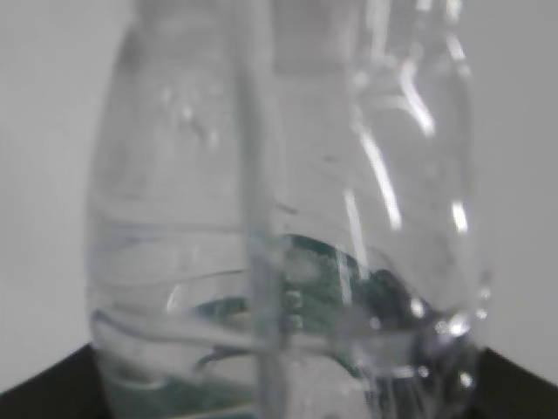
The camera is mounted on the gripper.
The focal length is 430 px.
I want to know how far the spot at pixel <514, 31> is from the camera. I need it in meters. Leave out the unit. 0.327
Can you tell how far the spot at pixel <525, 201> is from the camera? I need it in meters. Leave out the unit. 0.320
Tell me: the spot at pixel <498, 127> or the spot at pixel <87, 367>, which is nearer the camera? spot at pixel <87, 367>
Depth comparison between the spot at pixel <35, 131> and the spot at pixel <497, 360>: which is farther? spot at pixel <35, 131>
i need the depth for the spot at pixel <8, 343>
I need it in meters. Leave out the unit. 0.352
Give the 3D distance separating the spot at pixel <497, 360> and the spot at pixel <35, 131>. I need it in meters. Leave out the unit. 0.365
